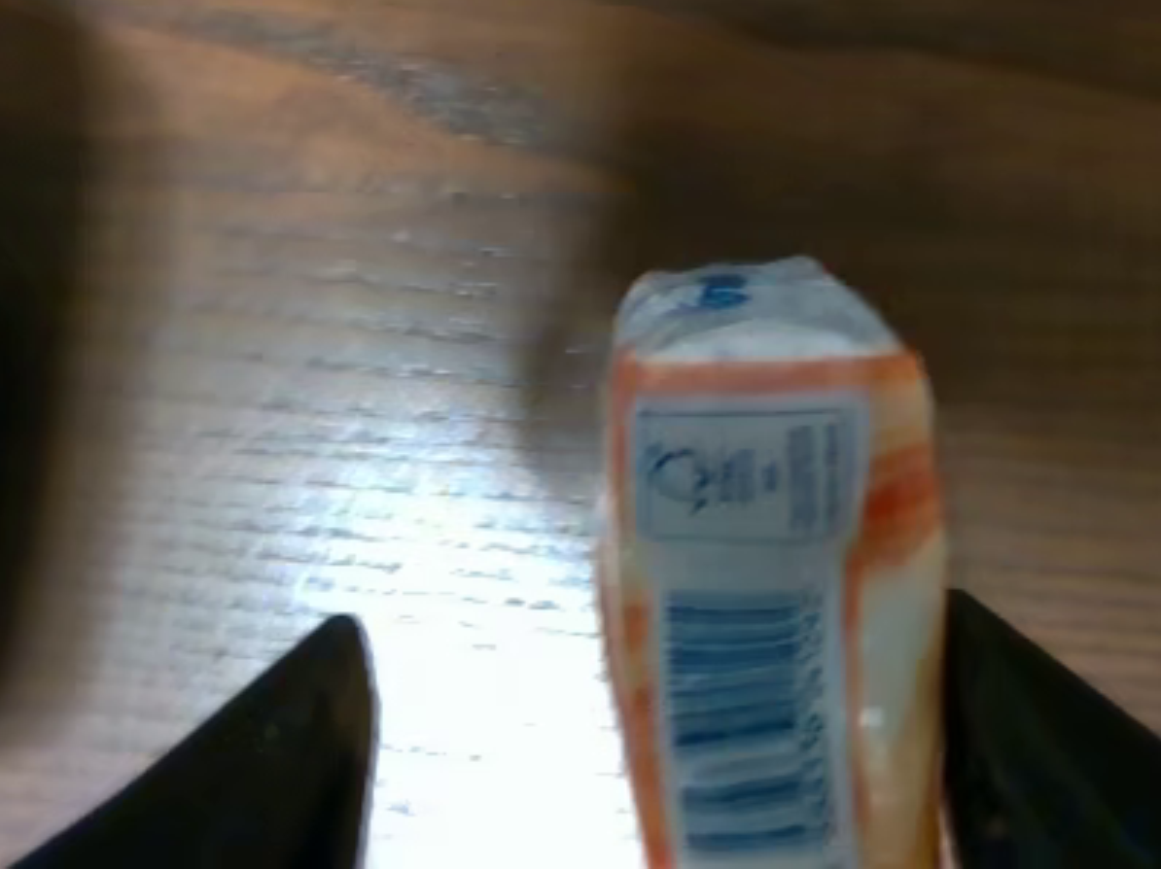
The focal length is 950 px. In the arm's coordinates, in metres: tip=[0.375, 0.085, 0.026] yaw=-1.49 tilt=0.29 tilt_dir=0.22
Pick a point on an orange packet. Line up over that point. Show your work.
Orange packet: at (774, 529)
Spot straight below the gripper: (625, 687)
Gap right in the picture ~ 0.012 m
Gap up in the picture ~ 0.024 m
Picture right, in the arm's axes = (cos(yaw), sin(yaw)) = (cos(-1.49), sin(-1.49)) = (0.081, -0.997)
Picture up, in the arm's axes = (-sin(yaw), cos(yaw)) = (0.997, 0.081)
Move = gap right * picture right + gap up * picture up = 0.012 * (0.081, -0.997) + 0.024 * (0.997, 0.081) = (0.025, -0.010) m
Target = tip + move = (0.375, 0.085) + (0.025, -0.010) = (0.400, 0.075) m
Distance to move = sqrt(0.025**2 + (-0.010)**2) = 0.027 m
Lined up to begin with (within 0.02 m)? 0.027 >= 0.02, so no
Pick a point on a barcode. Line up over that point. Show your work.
Barcode: at (748, 721)
Spot straight below the gripper: (625, 687)
Gap right in the picture ~ 0.011 m
Gap up in the picture ~ 0.007 m, after correcting for the viewing angle (in raw pixels, the point is below the landing spot)
Picture right, in the arm's axes = (cos(yaw), sin(yaw)) = (cos(-1.49), sin(-1.49)) = (0.081, -0.997)
Picture up, in the arm's axes = (-sin(yaw), cos(yaw)) = (0.997, 0.081)
Move = gap right * picture right + gap up * picture up = 0.011 * (0.081, -0.997) + 0.007 * (0.997, 0.081) = (0.008, -0.010) m
Target = tip + move = (0.375, 0.085) + (0.008, -0.010) = (0.383, 0.075) m
Distance to move = sqrt(0.008**2 + (-0.010)**2) = 0.013 m
Lined up to begin with (within 0.02 m)? 0.013 < 0.02, so yes
